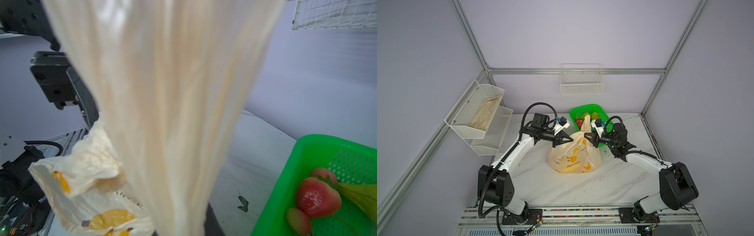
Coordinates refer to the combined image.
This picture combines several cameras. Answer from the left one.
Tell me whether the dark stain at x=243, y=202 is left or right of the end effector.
Right for the dark stain at x=243, y=202.

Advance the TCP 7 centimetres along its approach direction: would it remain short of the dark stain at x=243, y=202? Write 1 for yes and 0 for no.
1

